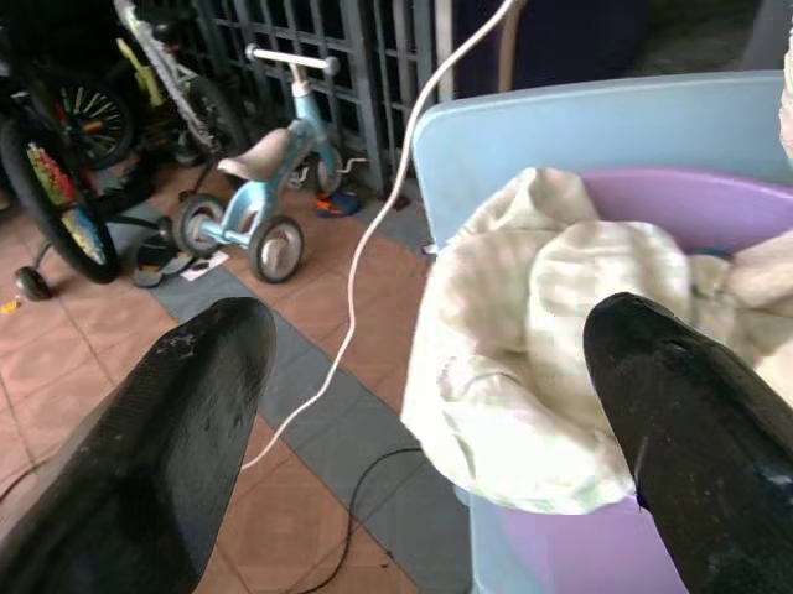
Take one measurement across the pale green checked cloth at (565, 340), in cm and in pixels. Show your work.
Real size ≈ 22.3 cm
Opposite edges: (437, 469), (669, 237)
Size in pixels = √((669 - 437)² + (469 - 237)²) = 328 px
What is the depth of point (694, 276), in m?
0.328
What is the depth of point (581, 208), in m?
0.427
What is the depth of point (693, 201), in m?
0.424
